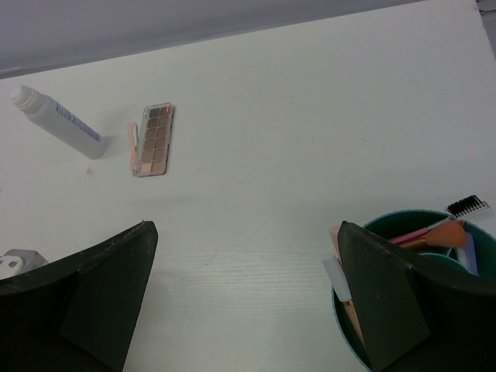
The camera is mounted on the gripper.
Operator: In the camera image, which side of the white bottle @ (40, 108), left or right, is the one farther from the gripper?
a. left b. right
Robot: a. left
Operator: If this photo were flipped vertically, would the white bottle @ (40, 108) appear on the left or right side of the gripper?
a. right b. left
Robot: b. left
